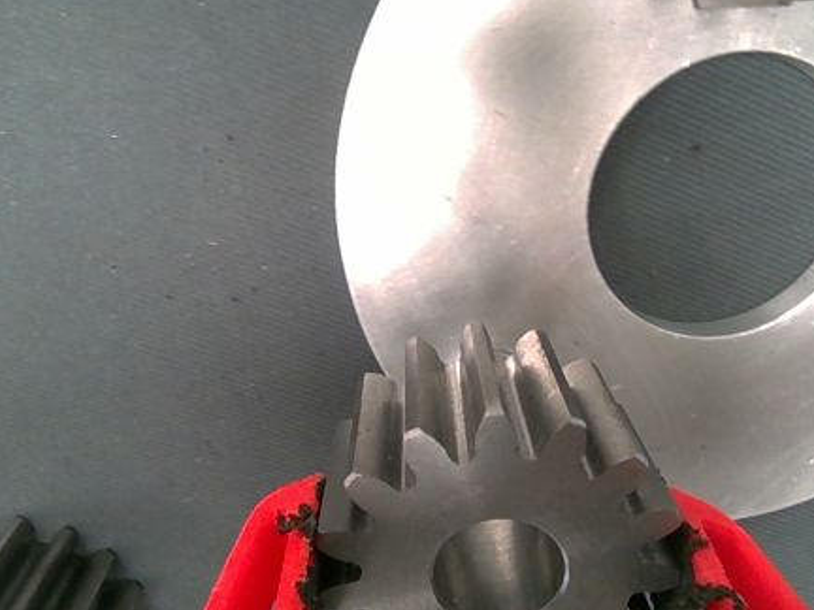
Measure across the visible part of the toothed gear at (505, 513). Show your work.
Actual size ≈ 3.9 cm
Edges: (323, 513), (677, 513)
Size in pixels = 677 - 323 = 354 px
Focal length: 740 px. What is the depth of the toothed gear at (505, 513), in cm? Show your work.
Distance = focal length × actual size / size in pixels = 740 × 3.9 / 354 = 8.2 cm
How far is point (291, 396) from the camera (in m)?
0.149
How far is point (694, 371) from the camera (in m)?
0.143
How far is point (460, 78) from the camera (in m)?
0.121
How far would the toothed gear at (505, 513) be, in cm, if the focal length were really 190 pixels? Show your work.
Distance = focal length × actual size / size in pixels = 190 × 3.9 / 354 = 2.1 cm
